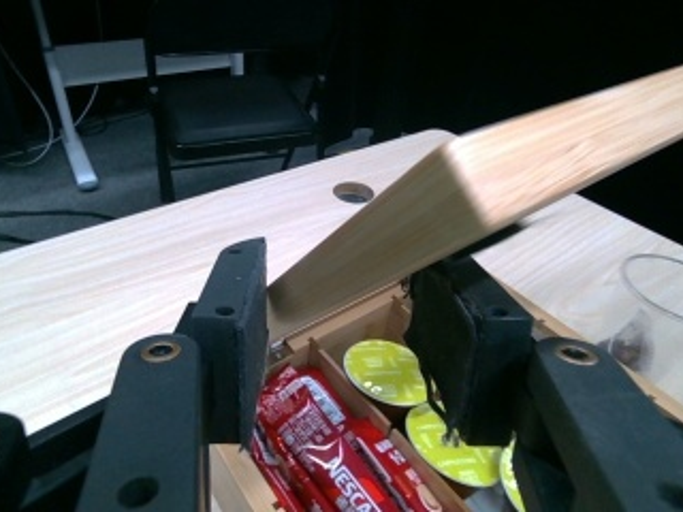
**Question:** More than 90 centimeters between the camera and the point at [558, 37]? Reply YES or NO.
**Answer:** YES

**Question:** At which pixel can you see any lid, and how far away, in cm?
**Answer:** [543, 137], 6.3 centimeters

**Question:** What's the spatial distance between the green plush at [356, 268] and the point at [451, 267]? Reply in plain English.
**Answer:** No green plush in view, so I can't say.

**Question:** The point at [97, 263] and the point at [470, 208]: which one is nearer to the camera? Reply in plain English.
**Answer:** That would be the point at [470, 208].

